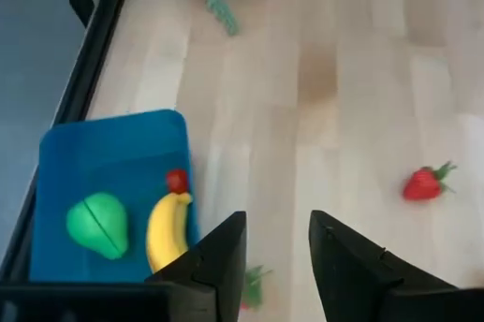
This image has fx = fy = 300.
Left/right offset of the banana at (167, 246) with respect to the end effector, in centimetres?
Roughly 8.2 cm to the left for the banana at (167, 246).

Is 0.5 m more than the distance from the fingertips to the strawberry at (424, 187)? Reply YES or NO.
YES

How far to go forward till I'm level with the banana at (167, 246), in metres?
Approx. 0.121 m.

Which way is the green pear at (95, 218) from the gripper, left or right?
For the green pear at (95, 218), it's left.

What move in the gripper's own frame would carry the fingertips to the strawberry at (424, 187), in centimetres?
In the gripper's frame, the offset from the fingertips to the strawberry at (424, 187) is 15.8 cm to the right, 6.0 cm down and 17.6 cm forward.

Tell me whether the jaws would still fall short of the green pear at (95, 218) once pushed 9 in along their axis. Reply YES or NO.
NO

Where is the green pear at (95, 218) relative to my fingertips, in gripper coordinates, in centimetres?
The hand-frame displacement from the fingertips to the green pear at (95, 218) is 14.0 cm to the left, 6.7 cm down and 12.6 cm forward.

